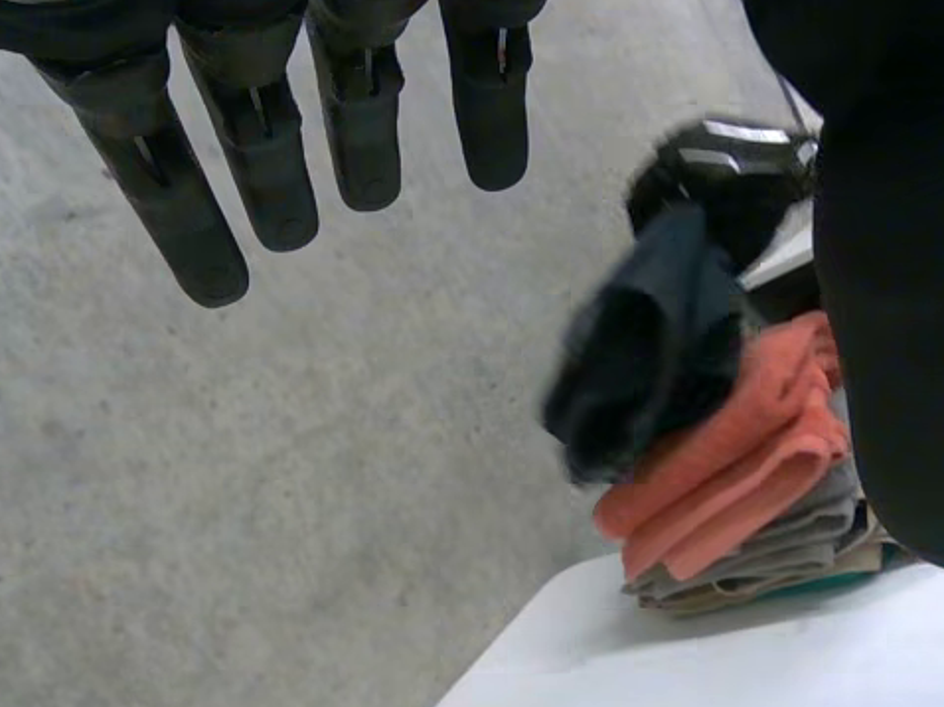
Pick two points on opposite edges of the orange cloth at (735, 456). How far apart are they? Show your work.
Actual size ~ 8.0 cm
Endpoints: (704, 425), (787, 509)
Size in pixels = sqrt((787 - 704)**2 + (509 - 425)**2) = 118 px
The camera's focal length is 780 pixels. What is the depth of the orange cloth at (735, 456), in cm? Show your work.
Distance = focal length * actual size / size in pixels = 780 * 8.0 / 118 = 52.9 cm
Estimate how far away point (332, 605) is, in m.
0.739
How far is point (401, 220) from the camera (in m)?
0.964
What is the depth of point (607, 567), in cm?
90.0
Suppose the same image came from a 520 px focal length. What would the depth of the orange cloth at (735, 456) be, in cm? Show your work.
Distance = focal length * actual size / size in pixels = 520 * 8.0 / 118 = 35.3 cm
